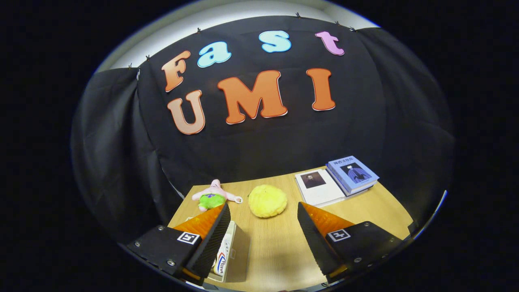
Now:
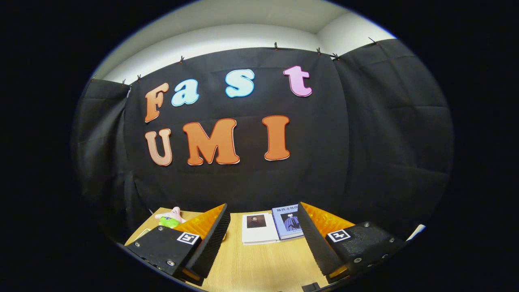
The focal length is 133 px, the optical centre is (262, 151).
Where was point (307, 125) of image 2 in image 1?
[347, 80]
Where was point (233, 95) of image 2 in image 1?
[272, 51]
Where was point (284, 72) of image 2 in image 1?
[316, 35]
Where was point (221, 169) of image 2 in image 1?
[266, 125]
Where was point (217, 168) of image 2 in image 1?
[262, 124]
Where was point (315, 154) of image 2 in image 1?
[357, 108]
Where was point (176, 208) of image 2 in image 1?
[216, 181]
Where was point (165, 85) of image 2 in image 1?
[186, 52]
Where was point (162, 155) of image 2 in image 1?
[192, 121]
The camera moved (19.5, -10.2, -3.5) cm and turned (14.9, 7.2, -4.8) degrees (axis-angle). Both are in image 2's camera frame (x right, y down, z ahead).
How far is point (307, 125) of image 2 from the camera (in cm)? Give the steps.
Same point in image 1: (347, 80)
Lens distortion: too large to triangulate
Estimated depth ≈ 79.3 cm
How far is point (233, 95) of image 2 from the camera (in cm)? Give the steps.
Same point in image 1: (272, 51)
Lens distortion: too large to triangulate
Estimated depth ≈ 72.6 cm
